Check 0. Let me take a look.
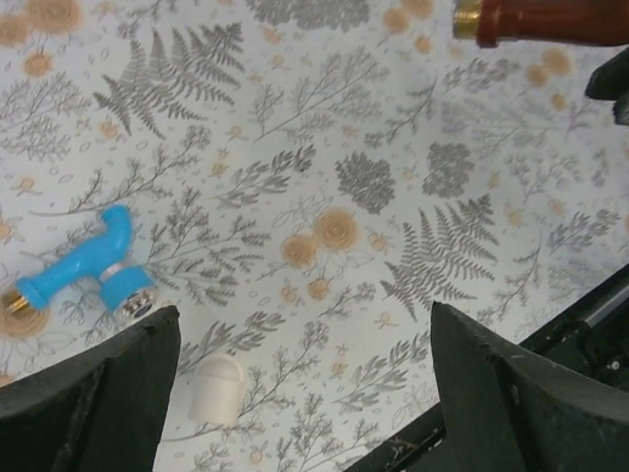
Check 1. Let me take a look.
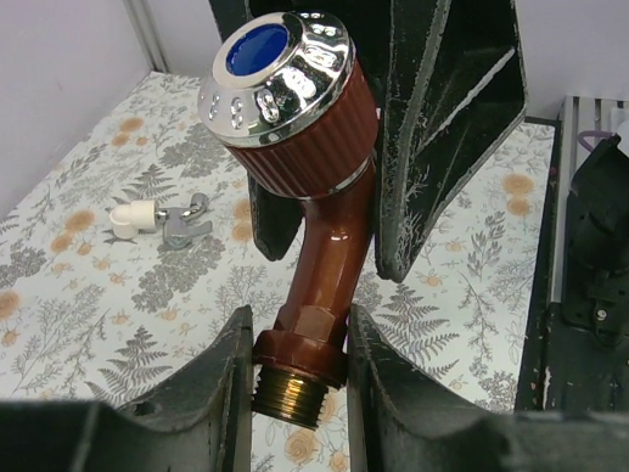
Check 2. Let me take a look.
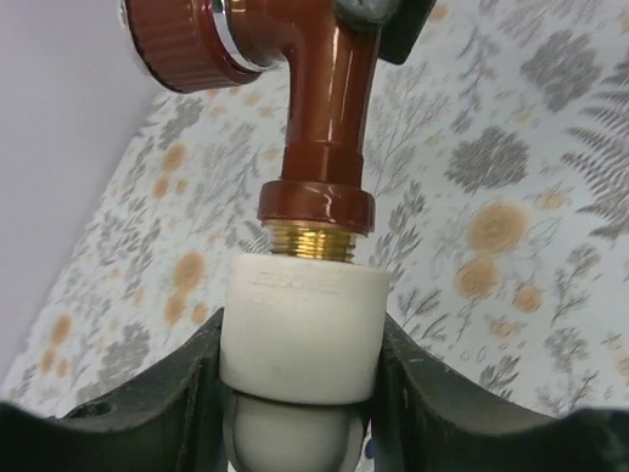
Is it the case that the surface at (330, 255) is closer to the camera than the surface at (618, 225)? Yep
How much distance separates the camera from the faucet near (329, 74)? About 0.109 meters
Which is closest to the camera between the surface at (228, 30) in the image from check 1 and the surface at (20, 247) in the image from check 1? The surface at (228, 30) in the image from check 1
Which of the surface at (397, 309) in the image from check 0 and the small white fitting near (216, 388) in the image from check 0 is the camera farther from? The surface at (397, 309) in the image from check 0
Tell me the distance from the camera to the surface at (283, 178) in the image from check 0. About 0.436 meters
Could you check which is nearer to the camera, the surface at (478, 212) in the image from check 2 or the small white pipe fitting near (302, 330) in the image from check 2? The small white pipe fitting near (302, 330) in the image from check 2
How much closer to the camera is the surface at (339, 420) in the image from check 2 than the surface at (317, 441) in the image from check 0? 0.277 meters
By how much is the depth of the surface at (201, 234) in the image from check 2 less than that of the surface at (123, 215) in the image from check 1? 0.082 meters
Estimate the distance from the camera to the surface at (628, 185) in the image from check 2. About 0.317 meters
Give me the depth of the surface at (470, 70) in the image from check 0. About 0.531 meters
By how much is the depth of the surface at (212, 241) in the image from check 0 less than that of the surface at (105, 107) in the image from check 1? 0.432 meters
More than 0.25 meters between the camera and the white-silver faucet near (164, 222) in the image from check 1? Yep
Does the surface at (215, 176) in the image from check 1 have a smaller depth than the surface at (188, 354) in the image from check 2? Nope
